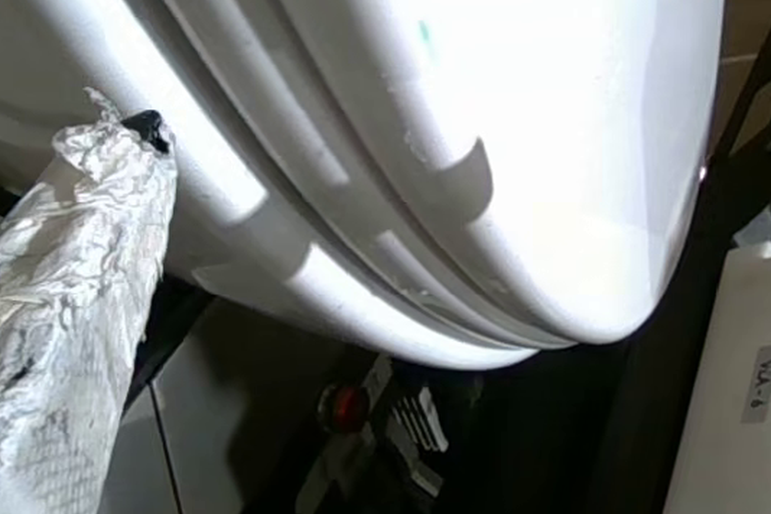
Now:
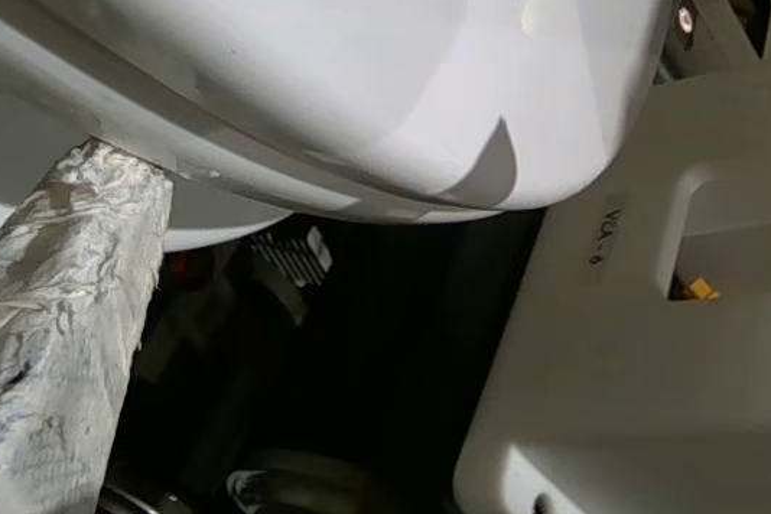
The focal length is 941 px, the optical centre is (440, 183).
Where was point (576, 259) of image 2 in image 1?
[738, 403]
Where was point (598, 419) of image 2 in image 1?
out of view
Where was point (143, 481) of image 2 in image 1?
out of view
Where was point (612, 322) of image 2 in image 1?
out of view
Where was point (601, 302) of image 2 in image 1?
[767, 440]
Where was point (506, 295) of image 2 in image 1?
[668, 435]
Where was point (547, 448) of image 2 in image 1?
out of view
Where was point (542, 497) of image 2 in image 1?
out of view
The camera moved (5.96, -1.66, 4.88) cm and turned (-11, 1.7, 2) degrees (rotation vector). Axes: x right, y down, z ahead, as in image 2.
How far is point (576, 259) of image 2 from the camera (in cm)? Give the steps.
Same point in image 1: (738, 403)
Lens distortion: small
Corrected for the turn = (738, 403) rotated by (11, -1.7, -2) degrees = (705, 208)
Shift in x = 705 − 576 = 129 px
Pixels from centre = 705 − 440 = 265 px
Depth = (focal length × move right − pixels from centre × move ahead) / shift = (941 × 5.96 − 265 × 4.88) / 129 = (5608.36 − 1293.2) / 129 = 4315.16 / 129 = 33.5 cm
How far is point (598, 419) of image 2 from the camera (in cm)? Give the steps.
Same point in image 1: out of view, so can't triangulate
Depth ≈ 28.5 cm
